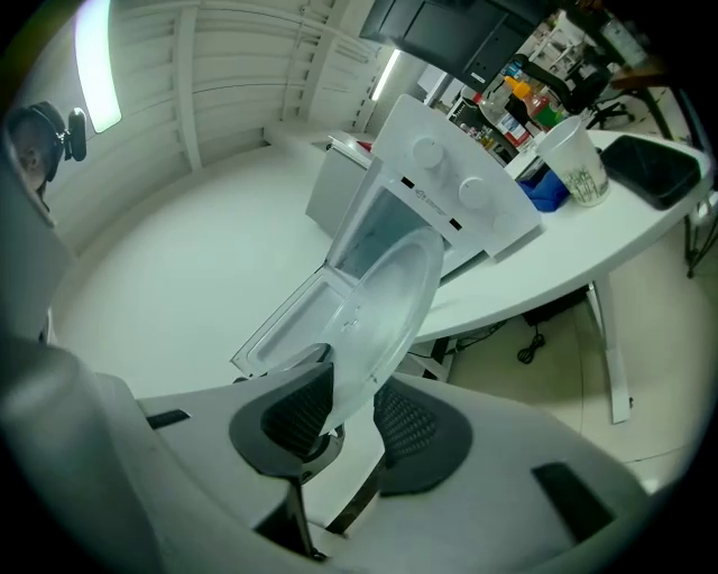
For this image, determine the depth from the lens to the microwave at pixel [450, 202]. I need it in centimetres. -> 20.9 cm
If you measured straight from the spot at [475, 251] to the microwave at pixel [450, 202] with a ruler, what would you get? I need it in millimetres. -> 105 mm
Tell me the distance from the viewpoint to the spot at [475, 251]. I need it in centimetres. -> 25.7 cm
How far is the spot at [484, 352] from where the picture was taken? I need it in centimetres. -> 87.8 cm
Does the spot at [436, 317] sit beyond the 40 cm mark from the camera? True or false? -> false
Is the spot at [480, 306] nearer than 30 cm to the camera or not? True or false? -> true
